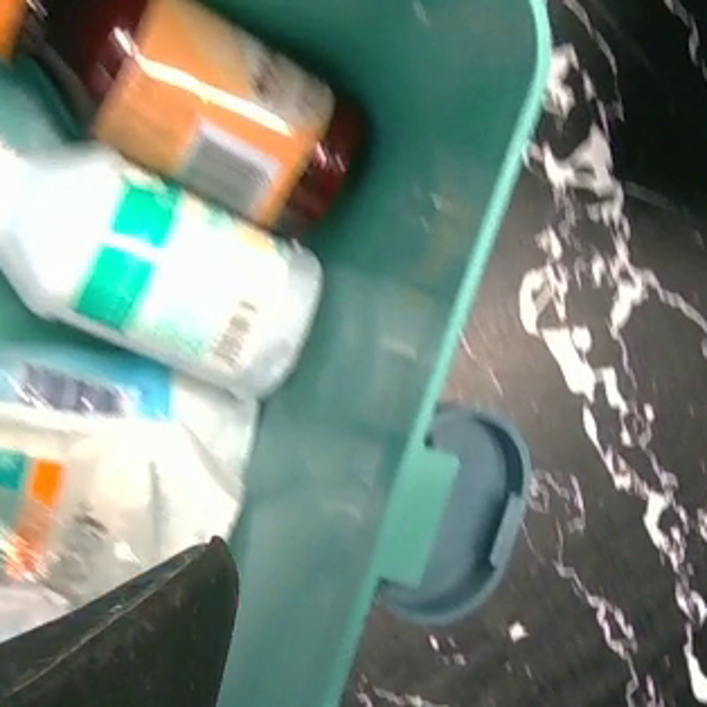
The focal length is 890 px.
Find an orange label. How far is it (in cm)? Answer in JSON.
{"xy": [210, 109], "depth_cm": 21.4}
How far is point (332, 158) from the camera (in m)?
0.23
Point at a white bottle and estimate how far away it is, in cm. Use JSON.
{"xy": [111, 253], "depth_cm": 21.0}
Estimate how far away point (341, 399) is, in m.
0.21
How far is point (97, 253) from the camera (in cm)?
20.9
